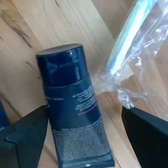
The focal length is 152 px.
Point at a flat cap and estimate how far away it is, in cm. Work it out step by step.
Position in the image: (63, 66)
Edges: (39, 70), (86, 61)
Size in the image = sqrt((86 - 39)^2 + (70 - 61)^2) = 48 px
Physical size: about 2.8 cm
Distance = focal length * physical size / size in the image = 152 * 2.8 / 48 = 8.9 cm
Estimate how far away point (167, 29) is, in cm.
10.2
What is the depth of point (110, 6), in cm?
9.9
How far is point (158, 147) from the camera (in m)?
0.068
